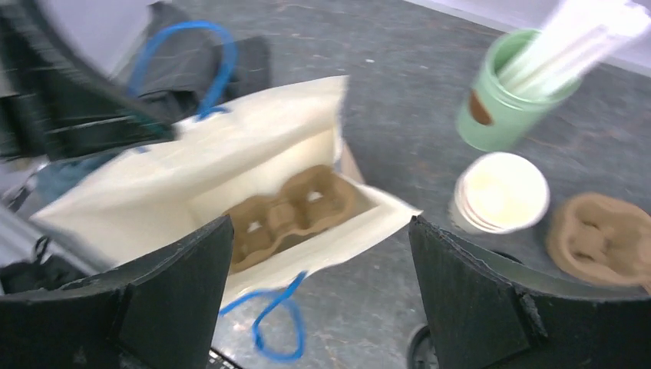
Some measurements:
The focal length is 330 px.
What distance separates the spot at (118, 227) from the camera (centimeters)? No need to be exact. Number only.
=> 30
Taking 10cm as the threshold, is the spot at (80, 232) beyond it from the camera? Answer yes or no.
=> yes
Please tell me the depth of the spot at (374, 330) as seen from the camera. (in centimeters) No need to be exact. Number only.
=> 48
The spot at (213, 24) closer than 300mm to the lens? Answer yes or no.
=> no
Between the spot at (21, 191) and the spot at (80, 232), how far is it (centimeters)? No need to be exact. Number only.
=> 53
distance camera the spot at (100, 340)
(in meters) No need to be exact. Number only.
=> 0.06
